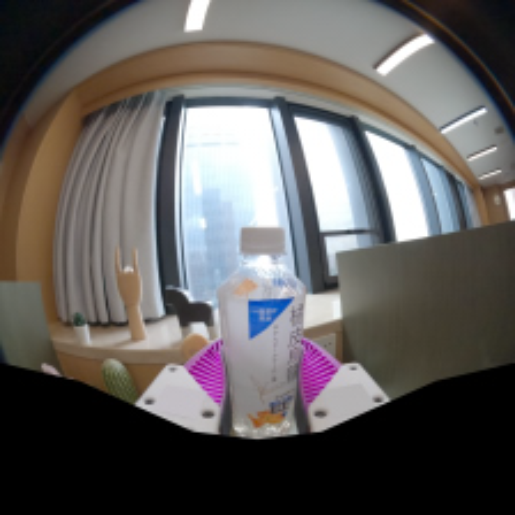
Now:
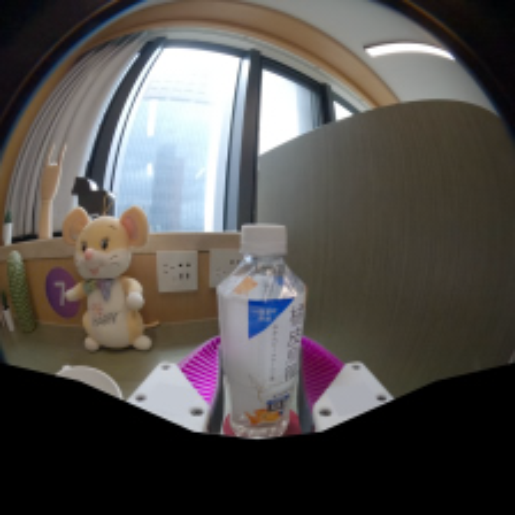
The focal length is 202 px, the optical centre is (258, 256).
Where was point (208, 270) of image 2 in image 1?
hidden
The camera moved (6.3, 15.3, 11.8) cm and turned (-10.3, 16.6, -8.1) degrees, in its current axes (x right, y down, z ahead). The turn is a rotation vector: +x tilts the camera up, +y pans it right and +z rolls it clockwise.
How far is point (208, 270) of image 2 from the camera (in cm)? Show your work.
Same point in image 1: hidden, so can't triangulate
Depth ≈ 43.4 cm
